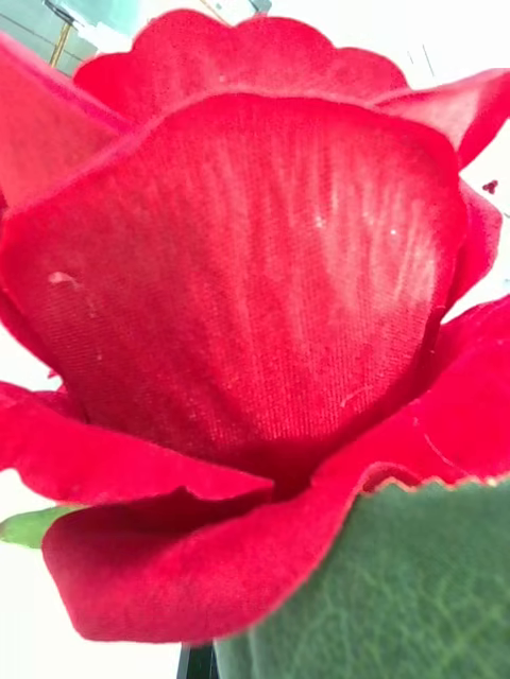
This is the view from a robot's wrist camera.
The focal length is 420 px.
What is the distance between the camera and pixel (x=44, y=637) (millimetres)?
That's 377 millimetres.
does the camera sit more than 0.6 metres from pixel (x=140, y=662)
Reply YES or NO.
NO
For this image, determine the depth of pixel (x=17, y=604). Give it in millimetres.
Depth: 383 millimetres.
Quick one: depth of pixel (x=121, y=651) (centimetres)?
That's 40.3 centimetres.
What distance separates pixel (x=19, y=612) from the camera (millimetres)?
About 380 millimetres from the camera.
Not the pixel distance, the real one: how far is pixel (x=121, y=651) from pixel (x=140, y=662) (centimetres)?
roughly 2.2 centimetres
